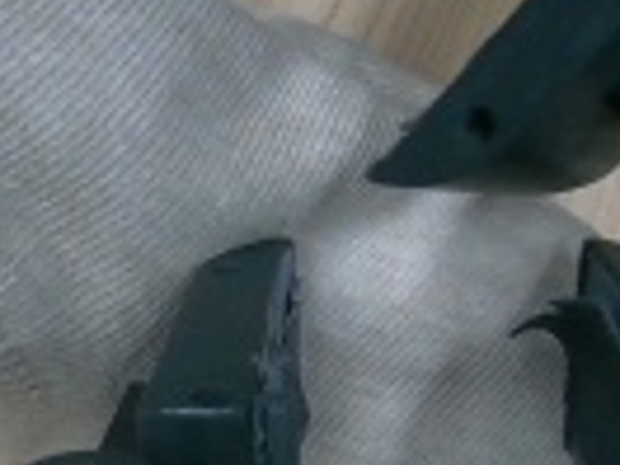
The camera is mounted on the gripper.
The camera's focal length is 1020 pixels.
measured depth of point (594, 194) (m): 0.141
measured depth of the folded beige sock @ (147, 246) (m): 0.085
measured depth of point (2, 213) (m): 0.086
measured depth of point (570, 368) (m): 0.093
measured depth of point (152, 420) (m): 0.064
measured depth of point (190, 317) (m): 0.078
